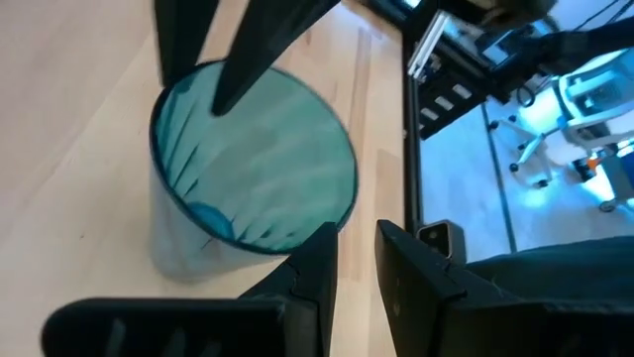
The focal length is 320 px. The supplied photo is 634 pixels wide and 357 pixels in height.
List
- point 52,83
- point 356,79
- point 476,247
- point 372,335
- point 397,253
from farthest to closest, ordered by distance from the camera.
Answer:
point 476,247
point 356,79
point 372,335
point 52,83
point 397,253

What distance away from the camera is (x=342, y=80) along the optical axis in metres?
0.447

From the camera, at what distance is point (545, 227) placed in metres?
2.451

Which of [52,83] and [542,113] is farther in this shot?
[542,113]

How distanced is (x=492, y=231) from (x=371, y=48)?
1912 mm

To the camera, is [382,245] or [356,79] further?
[356,79]

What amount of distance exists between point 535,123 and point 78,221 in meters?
3.238

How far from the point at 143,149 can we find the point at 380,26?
18.68 inches

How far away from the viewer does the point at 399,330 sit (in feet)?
0.230

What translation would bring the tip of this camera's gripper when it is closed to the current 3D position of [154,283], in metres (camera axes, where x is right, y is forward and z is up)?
(-0.130, 0.121, -0.054)

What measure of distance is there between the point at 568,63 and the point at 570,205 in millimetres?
2949

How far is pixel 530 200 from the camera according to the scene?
251.7 cm

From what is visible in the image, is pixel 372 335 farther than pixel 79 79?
Yes

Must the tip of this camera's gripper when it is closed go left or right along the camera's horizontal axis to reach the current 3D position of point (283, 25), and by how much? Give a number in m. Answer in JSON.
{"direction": "left", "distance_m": 0.023}

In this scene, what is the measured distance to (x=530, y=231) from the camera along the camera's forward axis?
2308 mm

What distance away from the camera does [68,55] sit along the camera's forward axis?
0.265 m

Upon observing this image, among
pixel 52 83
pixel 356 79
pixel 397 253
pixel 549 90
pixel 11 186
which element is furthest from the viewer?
pixel 549 90

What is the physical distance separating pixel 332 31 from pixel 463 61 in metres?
0.316

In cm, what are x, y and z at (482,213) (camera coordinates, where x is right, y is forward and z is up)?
(105.9, 207.4, -20.8)

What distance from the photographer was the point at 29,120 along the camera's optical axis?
0.759ft

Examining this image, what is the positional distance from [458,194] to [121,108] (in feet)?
6.657

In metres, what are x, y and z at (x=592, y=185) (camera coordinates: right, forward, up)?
(2.863, 3.325, -0.045)

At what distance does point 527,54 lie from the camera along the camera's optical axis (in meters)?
0.616

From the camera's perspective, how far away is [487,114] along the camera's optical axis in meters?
2.771

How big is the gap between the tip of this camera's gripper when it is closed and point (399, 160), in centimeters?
34.9

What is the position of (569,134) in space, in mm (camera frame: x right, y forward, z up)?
(1816, 2311, 345)

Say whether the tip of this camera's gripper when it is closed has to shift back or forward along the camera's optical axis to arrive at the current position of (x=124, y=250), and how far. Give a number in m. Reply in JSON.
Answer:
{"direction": "forward", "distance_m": 0.120}
